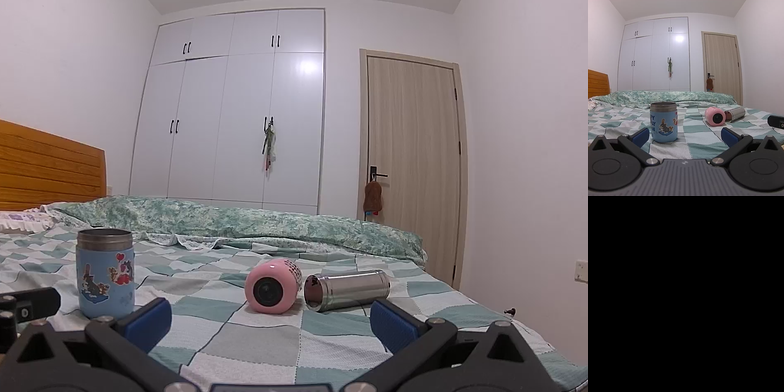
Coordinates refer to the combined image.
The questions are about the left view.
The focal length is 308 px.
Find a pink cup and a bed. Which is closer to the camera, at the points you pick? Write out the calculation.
Pink cup: at (273, 288), depth ≈ 44.0 cm
Bed: at (263, 356), depth ≈ 29.0 cm
Depths: 29.0 < 44.0
Closer to the camera: bed
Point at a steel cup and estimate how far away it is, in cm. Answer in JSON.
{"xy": [347, 288], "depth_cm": 48.6}
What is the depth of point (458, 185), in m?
2.10
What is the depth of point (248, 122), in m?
2.37
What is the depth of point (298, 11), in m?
2.28
